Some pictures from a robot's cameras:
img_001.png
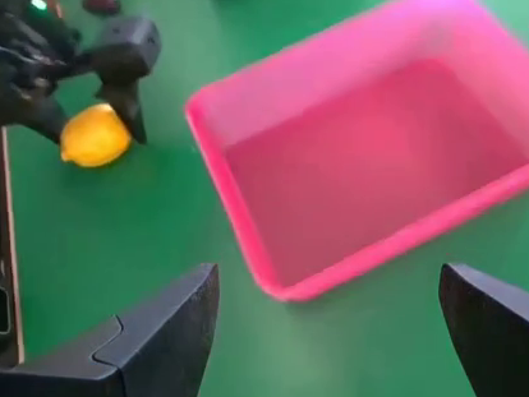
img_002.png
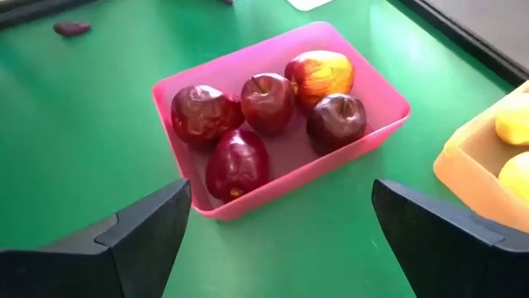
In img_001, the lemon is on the left.
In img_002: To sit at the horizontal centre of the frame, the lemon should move left.
